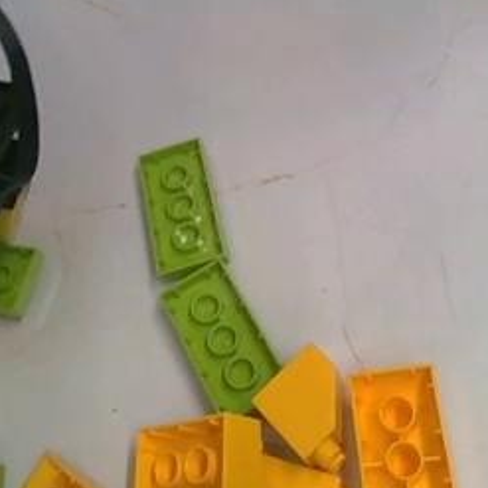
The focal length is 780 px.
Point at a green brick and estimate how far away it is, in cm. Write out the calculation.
Position in the image: (226, 346)
Opposite edges: (190, 274), (252, 398)
Size in the image = √((252 − 190)² + (398 − 274)²) = 139 px
Actual size ≈ 5.9 cm
Depth = focal length × actual size ÷ size in the image = 780 × 5.9 ÷ 139 = 33.1 cm
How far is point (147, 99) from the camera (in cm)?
40.8
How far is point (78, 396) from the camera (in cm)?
33.5
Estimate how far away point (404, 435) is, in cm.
27.8
